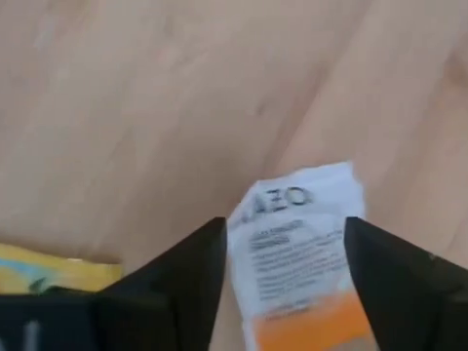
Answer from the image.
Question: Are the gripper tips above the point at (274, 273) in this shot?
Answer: Yes.

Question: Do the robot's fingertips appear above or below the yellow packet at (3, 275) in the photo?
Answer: Above.

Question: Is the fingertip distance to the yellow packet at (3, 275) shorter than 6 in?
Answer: Yes.

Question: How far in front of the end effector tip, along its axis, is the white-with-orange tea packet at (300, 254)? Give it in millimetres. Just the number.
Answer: 21

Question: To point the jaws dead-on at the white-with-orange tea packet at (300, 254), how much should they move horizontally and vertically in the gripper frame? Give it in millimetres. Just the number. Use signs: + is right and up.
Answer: (8, -23)

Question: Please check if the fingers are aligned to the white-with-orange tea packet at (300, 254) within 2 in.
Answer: Yes.

